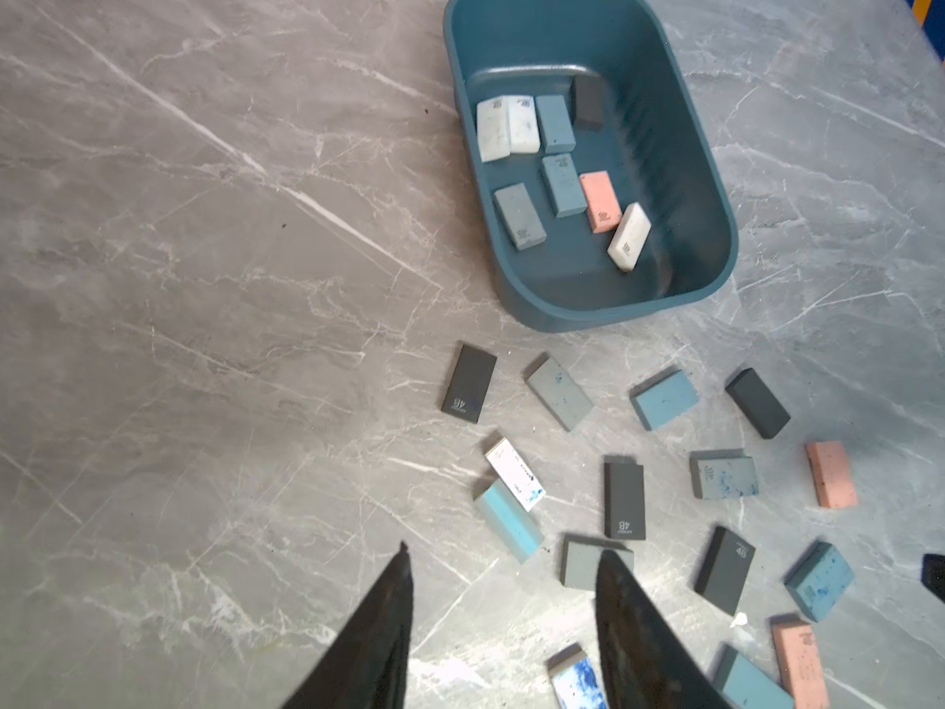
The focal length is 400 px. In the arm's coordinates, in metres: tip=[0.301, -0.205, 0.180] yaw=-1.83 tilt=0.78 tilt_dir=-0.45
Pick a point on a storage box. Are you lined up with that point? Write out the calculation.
Storage box: pixel (567, 312)
Spot straight below the gripper: (459, 513)
Error right in the image ≈ 0.052 m
Error up in the image ≈ 0.104 m
Image right, in the arm's axes = (cos(yaw), sin(yaw)) = (cos(-1.83), sin(-1.83)) = (-0.256, -0.967)
Image up, in the arm's axes = (-sin(yaw), cos(yaw)) = (0.967, -0.256)
Move = error right * image right + error up * image up = 0.052 * (-0.256, -0.967) + 0.104 * (0.967, -0.256) = (0.087, -0.077) m
New position = tip + move = (0.301, -0.205) + (0.087, -0.077) = (0.388, -0.282) m
Distance to move = sqrt(0.087^2 + (-0.077)^2) = 0.116 m
Lined up (within 0.02 m)? 0.116 >= 0.02, so no
